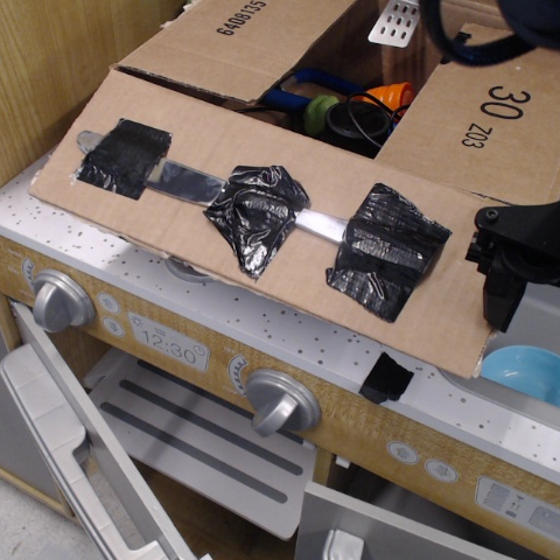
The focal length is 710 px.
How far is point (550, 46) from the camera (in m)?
0.17
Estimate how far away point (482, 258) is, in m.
0.32
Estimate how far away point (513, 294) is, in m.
0.32
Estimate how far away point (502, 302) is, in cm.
32.8
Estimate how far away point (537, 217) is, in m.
0.31
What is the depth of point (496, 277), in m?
0.32
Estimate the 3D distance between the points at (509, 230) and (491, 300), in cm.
4.0
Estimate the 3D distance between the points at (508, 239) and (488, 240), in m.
0.01
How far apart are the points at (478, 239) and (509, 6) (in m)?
0.16
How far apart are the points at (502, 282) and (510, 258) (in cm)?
1.2
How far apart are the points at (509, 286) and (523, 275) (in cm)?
0.8
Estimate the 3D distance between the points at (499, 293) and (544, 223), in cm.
3.8
